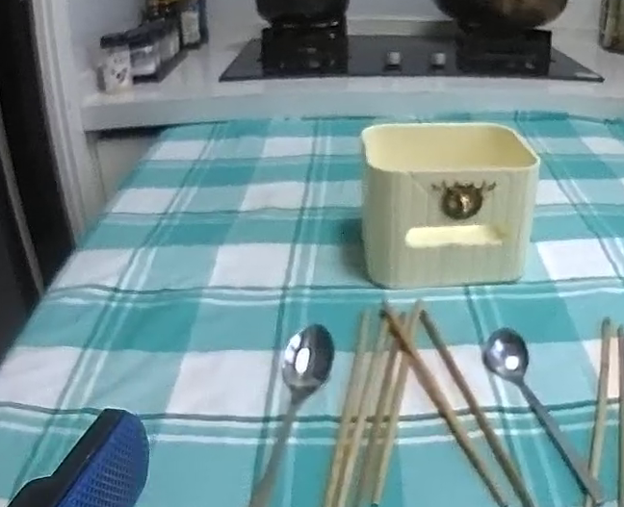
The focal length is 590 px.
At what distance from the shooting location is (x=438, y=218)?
1.732 feet

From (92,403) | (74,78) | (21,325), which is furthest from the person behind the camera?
(21,325)

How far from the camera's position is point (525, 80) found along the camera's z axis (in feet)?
3.38

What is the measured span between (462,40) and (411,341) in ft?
3.17

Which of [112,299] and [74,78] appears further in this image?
[74,78]

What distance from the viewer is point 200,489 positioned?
0.37 m

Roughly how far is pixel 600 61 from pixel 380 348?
1077mm

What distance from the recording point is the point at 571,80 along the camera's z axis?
40.97 inches

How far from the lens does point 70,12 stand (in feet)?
3.05

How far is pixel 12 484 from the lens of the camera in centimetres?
37.2

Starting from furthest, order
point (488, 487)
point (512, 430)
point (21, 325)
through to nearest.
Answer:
1. point (21, 325)
2. point (512, 430)
3. point (488, 487)

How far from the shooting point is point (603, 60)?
4.039 ft

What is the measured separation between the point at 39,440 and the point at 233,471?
161 mm

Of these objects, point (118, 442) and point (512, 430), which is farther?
point (512, 430)

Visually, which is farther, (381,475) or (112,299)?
(112,299)

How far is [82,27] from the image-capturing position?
98.5 centimetres

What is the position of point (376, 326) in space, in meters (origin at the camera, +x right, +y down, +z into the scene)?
(0.056, 0.064, 0.519)

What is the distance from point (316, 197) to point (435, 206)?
0.831 ft

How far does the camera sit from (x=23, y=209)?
104.5 centimetres

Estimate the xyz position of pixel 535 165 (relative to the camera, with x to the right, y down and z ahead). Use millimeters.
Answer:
(201, -80, 508)

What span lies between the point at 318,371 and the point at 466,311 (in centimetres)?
15.8

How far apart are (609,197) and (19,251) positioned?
1051mm

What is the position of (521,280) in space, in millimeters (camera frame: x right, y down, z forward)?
(207, 27, 566)
